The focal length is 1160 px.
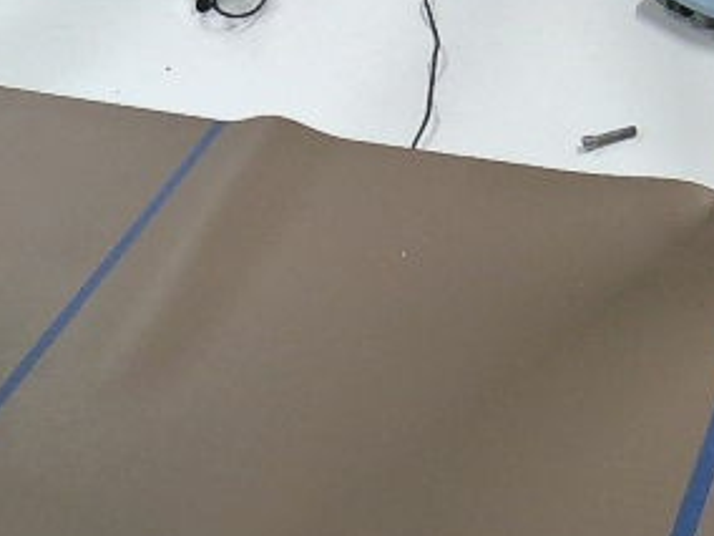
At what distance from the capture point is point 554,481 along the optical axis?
0.578 meters

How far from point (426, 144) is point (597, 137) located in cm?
13.5

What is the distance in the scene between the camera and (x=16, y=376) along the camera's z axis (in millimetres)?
706

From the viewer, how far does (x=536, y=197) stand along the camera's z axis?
28.54 inches

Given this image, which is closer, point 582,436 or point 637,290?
point 582,436

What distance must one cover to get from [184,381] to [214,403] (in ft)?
0.094

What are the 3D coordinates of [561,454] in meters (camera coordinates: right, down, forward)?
(0.103, 0.094, 0.588)

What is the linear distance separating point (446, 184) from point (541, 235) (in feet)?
0.263

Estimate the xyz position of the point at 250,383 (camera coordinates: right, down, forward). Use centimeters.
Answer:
(-6.1, 6.6, 66.4)

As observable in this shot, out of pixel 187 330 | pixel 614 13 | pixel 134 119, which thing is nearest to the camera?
pixel 187 330

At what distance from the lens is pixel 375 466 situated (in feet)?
1.987

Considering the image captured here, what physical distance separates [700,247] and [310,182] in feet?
0.838

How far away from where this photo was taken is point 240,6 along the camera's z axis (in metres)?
1.162

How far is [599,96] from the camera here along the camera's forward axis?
0.949m

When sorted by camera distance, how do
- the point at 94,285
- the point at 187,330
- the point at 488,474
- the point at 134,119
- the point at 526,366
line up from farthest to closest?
the point at 134,119
the point at 94,285
the point at 187,330
the point at 526,366
the point at 488,474

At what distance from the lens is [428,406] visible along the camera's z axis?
627mm

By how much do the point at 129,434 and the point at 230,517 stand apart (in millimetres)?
90

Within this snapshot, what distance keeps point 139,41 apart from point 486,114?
0.389 meters

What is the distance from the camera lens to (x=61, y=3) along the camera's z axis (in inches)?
48.90

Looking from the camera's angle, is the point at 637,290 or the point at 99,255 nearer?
the point at 637,290

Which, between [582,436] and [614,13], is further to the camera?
[614,13]

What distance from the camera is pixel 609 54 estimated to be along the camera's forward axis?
987 mm

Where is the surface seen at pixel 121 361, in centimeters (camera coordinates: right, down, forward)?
(-14.3, 5.6, 69.9)
